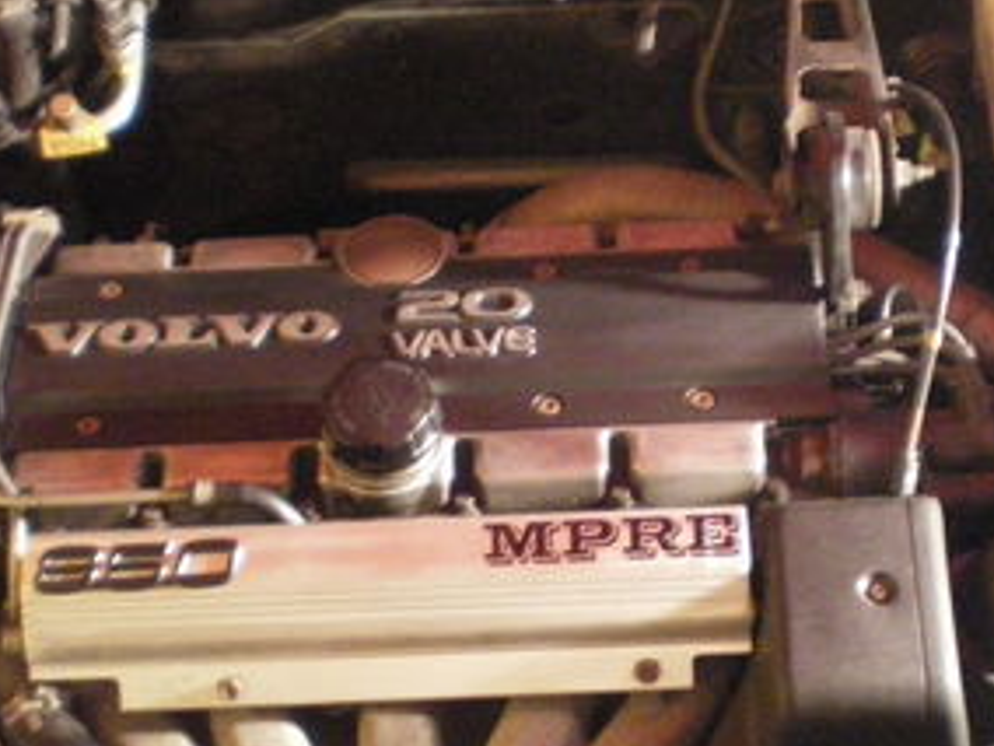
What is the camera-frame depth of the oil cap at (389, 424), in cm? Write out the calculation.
Edge pixels: (322, 418), (442, 418)
Actual size parallel to the image plane ≈ 6.7 cm
Size in the image = 442 − 322 = 120 px
Focal length ≈ 2330 px
Distance = focal length × actual size ÷ size in the image = 2330 × 6.7 ÷ 120 = 130.1 cm
